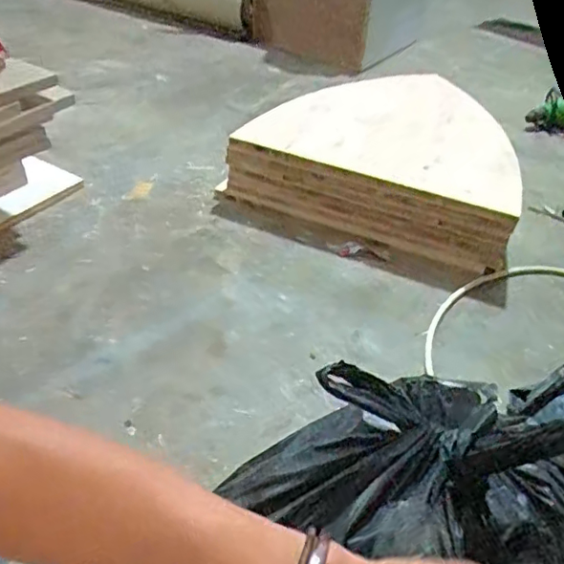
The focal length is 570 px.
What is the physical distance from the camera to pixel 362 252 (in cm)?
101.8

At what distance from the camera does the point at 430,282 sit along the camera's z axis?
0.959m

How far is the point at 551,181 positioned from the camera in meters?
1.229

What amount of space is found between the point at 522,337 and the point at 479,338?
2.80 inches

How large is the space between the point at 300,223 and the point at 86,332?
1.436 ft

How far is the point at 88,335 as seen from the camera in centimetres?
81.3

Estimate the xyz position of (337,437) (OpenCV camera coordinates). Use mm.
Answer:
(54, 150, 548)

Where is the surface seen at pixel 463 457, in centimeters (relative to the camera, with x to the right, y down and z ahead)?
(15.5, 15.0, 48.6)

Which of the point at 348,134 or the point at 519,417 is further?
the point at 348,134

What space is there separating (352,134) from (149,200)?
419 millimetres

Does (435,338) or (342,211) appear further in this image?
(342,211)

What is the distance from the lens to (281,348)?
85.4 centimetres

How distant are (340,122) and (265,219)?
0.787 feet

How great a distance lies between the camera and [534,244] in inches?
42.68

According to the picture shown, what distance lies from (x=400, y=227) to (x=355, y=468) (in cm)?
55.9

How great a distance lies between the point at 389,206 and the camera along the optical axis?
987 millimetres

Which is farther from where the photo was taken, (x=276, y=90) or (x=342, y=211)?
(x=276, y=90)

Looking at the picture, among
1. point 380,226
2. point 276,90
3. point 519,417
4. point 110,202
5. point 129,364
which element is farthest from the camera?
point 276,90

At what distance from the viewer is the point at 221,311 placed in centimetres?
90.3

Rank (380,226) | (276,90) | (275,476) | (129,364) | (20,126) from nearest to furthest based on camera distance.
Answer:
(275,476)
(129,364)
(20,126)
(380,226)
(276,90)

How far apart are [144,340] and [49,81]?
437 millimetres

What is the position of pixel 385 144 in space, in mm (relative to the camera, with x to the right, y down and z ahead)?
(189, -250, 1034)

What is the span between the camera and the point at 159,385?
77.7cm
